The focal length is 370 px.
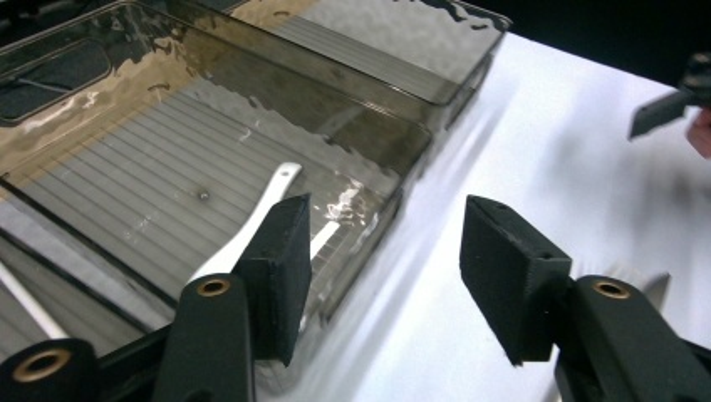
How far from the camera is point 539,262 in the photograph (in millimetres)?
69

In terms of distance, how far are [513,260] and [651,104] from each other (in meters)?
0.260

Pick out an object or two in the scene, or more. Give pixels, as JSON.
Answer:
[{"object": "white spoon", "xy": [260, 216]}]

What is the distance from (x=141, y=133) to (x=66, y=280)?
13.0 cm

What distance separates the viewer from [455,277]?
24.3 cm

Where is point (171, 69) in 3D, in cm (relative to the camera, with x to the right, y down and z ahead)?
(-16.2, -11.6, 31.8)

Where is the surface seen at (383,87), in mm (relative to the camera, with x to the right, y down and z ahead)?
(18, -74, 238)

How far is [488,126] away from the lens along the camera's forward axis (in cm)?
33.6

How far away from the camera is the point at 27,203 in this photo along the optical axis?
16.3cm

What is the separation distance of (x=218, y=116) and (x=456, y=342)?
256 mm

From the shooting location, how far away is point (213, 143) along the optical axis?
292 mm

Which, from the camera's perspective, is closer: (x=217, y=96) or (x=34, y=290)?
(x=34, y=290)

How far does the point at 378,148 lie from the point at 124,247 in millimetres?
178

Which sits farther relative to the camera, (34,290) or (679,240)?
(679,240)

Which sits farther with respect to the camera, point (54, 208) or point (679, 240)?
point (679, 240)

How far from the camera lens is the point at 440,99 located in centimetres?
35.3

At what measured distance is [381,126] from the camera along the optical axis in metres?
0.233

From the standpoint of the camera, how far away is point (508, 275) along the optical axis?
0.252 ft
